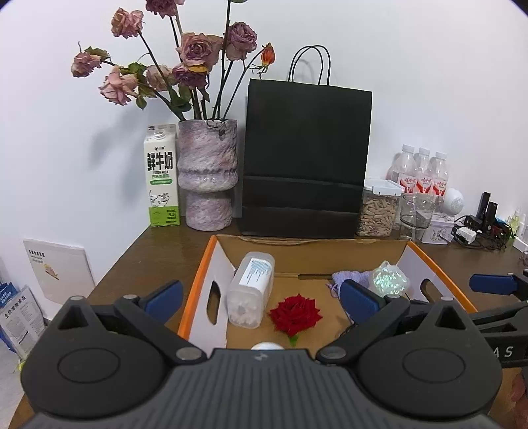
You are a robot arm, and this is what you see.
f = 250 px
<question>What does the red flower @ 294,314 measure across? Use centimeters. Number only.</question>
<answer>5.6</answer>
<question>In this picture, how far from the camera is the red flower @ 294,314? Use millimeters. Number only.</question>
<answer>274</answer>
